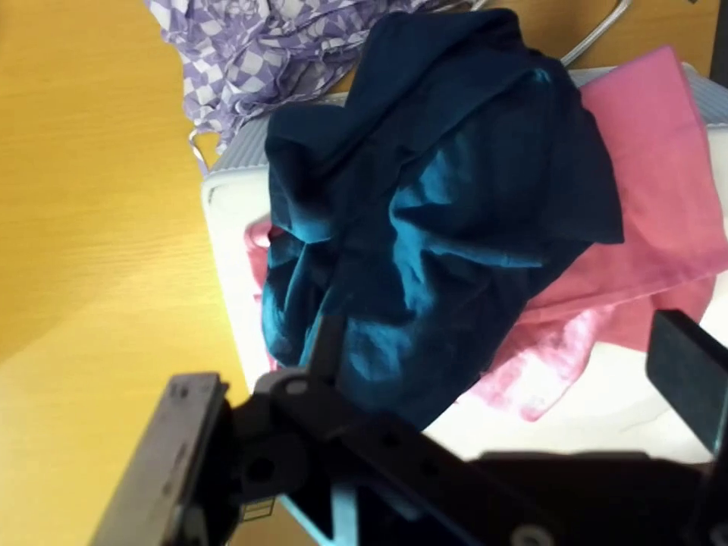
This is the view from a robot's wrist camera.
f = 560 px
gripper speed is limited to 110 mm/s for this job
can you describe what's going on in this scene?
a dark gripper is reaching in over a white container with a dark blue cloth and some pink fabric in it. a purple and white checkered cloth lies just outside the container, on a yellowish wooden surface.
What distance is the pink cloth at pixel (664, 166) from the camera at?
about 289 mm
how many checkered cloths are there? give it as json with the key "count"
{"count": 1}
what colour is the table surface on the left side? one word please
yellow
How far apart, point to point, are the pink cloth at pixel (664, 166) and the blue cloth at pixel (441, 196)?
about 124 mm
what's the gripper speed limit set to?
110 mm/s
